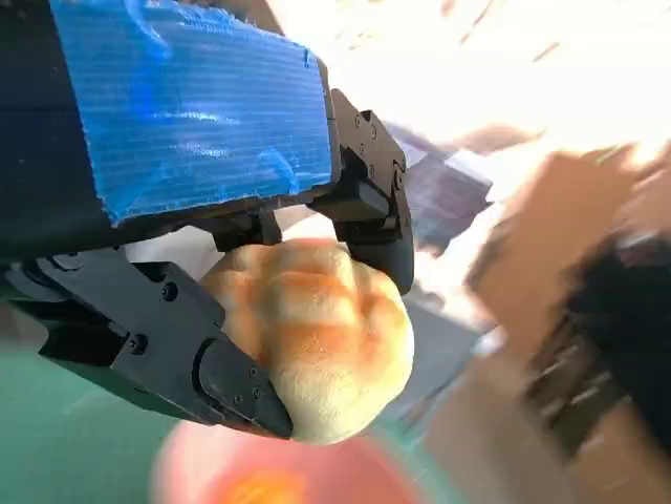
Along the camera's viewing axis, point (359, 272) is 5 inches out.
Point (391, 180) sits 5 inches from the camera.
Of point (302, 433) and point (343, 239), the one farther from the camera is point (343, 239).
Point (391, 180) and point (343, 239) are 1 inch apart.
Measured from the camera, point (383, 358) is 4 inches away.
